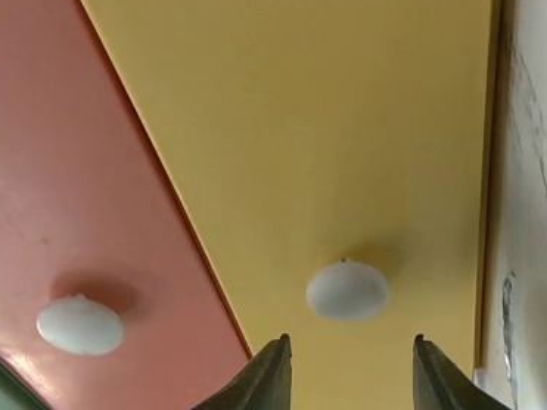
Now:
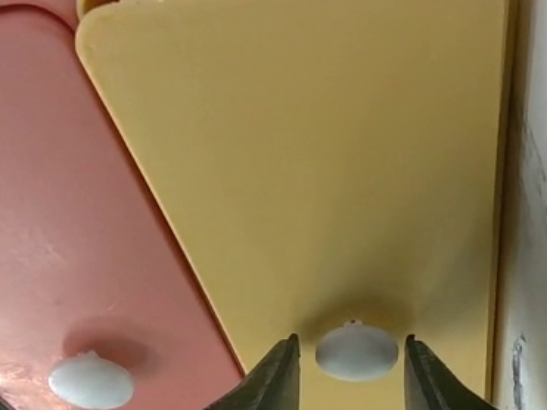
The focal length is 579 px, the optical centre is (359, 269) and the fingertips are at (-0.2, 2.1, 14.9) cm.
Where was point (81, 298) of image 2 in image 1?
[68, 236]
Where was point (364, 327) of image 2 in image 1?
[355, 264]
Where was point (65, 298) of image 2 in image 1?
[52, 236]
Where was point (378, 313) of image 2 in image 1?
[369, 250]
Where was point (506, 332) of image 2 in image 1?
[495, 274]
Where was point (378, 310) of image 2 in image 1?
[369, 247]
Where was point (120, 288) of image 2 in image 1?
[108, 225]
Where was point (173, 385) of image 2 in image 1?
[163, 330]
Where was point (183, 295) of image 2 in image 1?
[173, 233]
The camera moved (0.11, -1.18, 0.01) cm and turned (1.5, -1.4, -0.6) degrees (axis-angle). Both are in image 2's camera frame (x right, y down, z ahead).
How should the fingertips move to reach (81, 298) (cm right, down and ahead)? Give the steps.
In image 1: (68, 236)
Lens distortion: small
Without the rotation = (68, 236) rotated by (-1.5, 1.4, 0.6) degrees = (86, 249)
Disparity in y = 249 - 298 = -49 px
Pixels from centre = 249 - 269 = -20 px
Depth = (focal length · move down - pixels from centre · move ahead) / disparity = (579 · (-1.18) - (-20) · 0.01) / (-49) = (-683.22 - (-0.2)) / (-49) = -683.02 / (-49) = 13.9 cm
Right of the camera = (x - centre x) · depth / focal length = (81 - 359) · 13.9 / 579 = -6.7 cm
Down from the camera = (y - centre y) · depth / focal length = (298 - 269) · 13.9 / 579 = 0.7 cm
Offset = (right, down, depth) - fingertips = (-6.7, 0.7, 13.9) - (-0.2, 2.1, 14.9) = (-6.5, -1.4, -1.0) cm
Between the fingers? no
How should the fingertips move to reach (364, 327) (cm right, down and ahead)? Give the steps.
In image 1: (355, 264)
Lens distortion: small
Without the rotation = (355, 264) rotated by (-1.5, 1.4, 0.6) degrees = (369, 279)
Disparity in y = 279 - 327 = -48 px
Pixels from centre = 279 - 269 = 10 px
Depth = (focal length · move down - pixels from centre · move ahead) / disparity = (579 · (-1.18) - 10 · 0.01) / (-48) = (-683.22 - 0.1) / (-48) = -683.32 / (-48) = 14.2 cm
Right of the camera = (x - centre x) · depth / focal length = (364 - 359) · 14.2 / 579 = 0.1 cm
Down from the camera = (y - centre y) · depth / focal length = (327 - 269) · 14.2 / 579 = 1.4 cm
Offset = (right, down, depth) - fingertips = (0.1, 1.4, 14.2) - (-0.2, 2.1, 14.9) = (0.3, -0.7, -0.7) cm
Between the fingers? yes
